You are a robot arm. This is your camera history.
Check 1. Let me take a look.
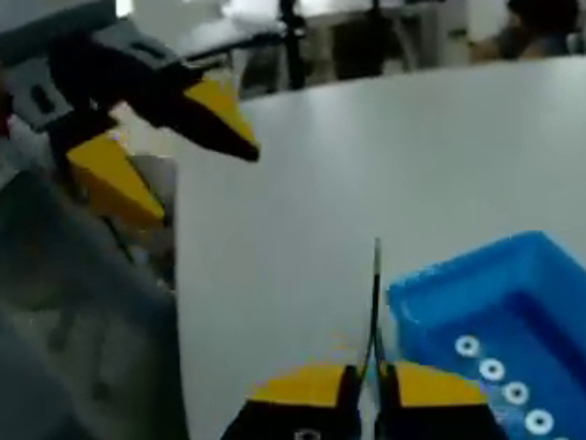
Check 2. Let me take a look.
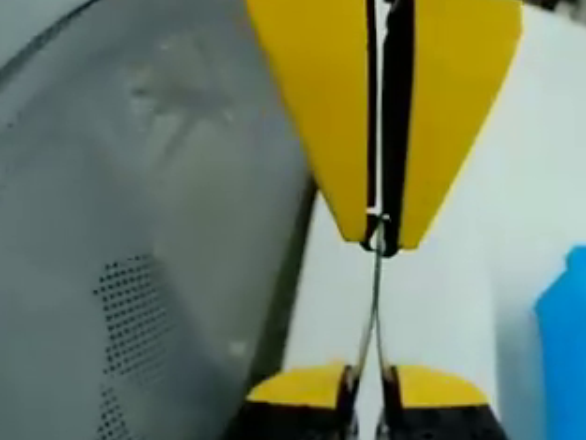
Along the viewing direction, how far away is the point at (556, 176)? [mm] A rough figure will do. 289 mm.
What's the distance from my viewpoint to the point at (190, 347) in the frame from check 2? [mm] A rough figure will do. 207 mm.
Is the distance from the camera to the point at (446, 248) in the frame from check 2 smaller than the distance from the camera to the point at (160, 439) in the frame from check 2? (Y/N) N.
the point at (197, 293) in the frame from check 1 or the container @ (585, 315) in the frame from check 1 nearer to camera The container @ (585, 315) in the frame from check 1.
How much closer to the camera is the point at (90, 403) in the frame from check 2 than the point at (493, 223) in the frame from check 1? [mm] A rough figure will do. 182 mm.
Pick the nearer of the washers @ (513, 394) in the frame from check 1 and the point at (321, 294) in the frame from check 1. The washers @ (513, 394) in the frame from check 1.
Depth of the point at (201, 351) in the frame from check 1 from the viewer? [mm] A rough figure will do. 278 mm.
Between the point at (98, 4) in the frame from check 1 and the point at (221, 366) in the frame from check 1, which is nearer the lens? The point at (98, 4) in the frame from check 1.
